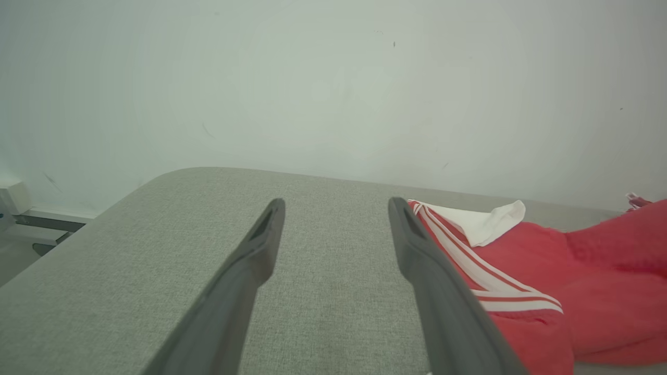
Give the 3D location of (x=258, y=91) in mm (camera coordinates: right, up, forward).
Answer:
(-169, 235, 550)

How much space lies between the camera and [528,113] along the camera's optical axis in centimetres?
56.5

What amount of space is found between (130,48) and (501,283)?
76.4cm

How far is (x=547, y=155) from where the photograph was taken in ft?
2.00

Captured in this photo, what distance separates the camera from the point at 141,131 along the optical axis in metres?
0.59

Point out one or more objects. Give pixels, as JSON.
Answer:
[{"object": "garment", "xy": [546, 291]}]

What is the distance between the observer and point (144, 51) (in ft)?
1.69

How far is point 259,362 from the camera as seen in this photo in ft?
0.59

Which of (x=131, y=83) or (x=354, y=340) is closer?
(x=354, y=340)

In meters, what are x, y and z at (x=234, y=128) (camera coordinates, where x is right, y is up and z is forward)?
(-0.234, 0.163, 0.585)

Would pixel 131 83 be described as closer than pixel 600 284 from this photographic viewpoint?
No

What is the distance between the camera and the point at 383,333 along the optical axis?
0.21 metres

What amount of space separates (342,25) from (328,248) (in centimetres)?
45.8

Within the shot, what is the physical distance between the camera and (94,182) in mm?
643

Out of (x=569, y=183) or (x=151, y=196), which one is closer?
(x=151, y=196)

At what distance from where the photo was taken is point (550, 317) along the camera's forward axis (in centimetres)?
17.2

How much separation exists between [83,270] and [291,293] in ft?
0.68

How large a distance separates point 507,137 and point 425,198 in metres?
0.34
